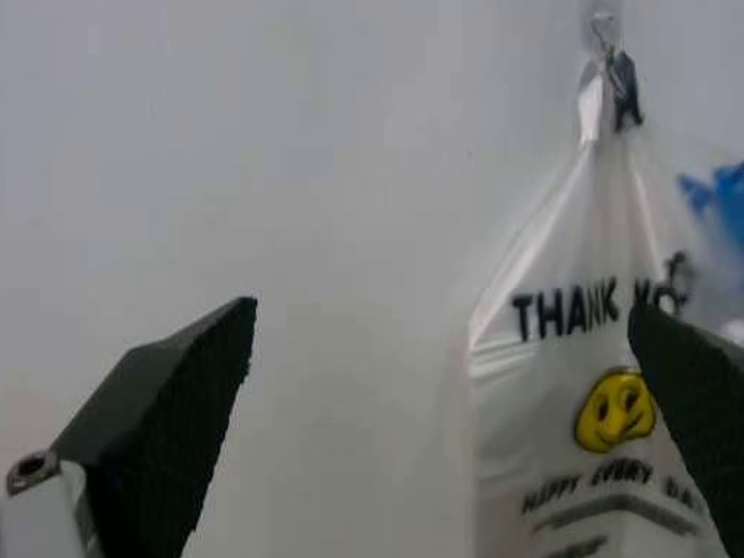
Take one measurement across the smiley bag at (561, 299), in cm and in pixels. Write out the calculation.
True span ≈ 20.0 cm
Opposite edges: (478, 302), (697, 296)
Span in pixels = sqrt((697 - 478)^2 + (302 - 296)^2) = 219 px
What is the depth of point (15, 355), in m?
0.401
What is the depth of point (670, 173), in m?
0.460
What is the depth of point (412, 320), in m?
0.442
